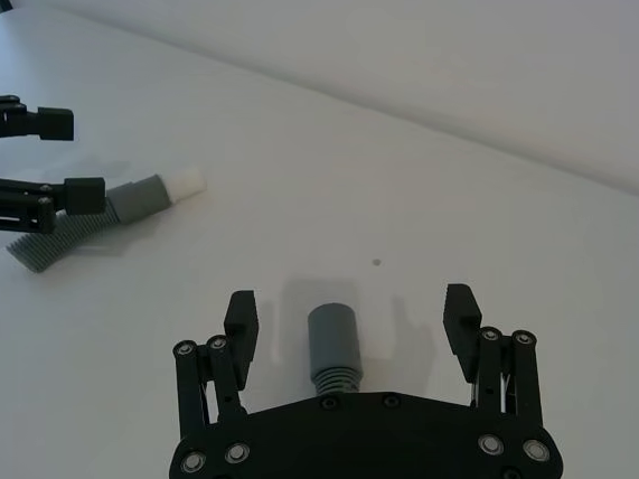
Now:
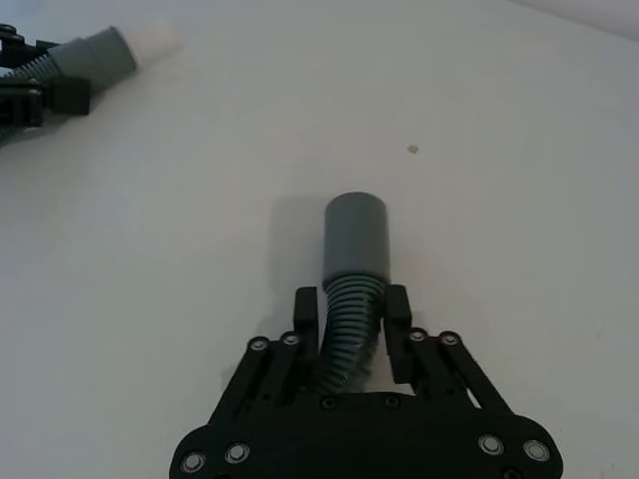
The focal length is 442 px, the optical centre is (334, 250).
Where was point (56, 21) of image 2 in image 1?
[104, 161]
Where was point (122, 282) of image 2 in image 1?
[154, 371]
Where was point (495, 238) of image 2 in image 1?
[441, 333]
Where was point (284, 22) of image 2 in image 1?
[281, 160]
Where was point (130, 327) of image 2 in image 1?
[159, 407]
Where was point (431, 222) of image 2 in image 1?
[392, 320]
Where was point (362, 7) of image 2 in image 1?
[341, 147]
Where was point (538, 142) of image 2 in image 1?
[476, 255]
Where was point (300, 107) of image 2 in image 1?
[292, 230]
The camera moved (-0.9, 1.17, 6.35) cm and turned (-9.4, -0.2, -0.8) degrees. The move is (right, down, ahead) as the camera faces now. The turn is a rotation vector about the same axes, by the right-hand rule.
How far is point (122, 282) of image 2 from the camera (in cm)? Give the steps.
Same point in image 1: (154, 371)
Lens distortion: small
Corrected for the turn = (154, 371) rotated by (9.4, 0.2, 0.8) degrees = (160, 293)
Shift in x = 160 - 122 = 38 px
Pixels from centre = 160 - 334 = -174 px
Depth = (focal length * move right - pixels from centre * move ahead) / shift = (442 * (-0.9) - (-174) * 6.35) / 38 = (-397.8 - (-1104.9)) / 38 = 707.1 / 38 = 18.6 cm
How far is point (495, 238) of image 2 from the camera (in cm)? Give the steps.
Same point in image 1: (441, 333)
Lens distortion: small
Corrected for the turn = (441, 333) rotated by (9.4, 0.2, 0.8) degrees = (440, 261)
Shift in x = 440 - 495 = -55 px
Pixels from centre = 440 - 334 = 106 px
Depth = (focal length * move right - pixels from centre * move ahead) / shift = (442 * (-0.9) - 106 * 6.35) / (-55) = (-397.8 - 673.1) / (-55) = -1070.9 / (-55) = 19.5 cm
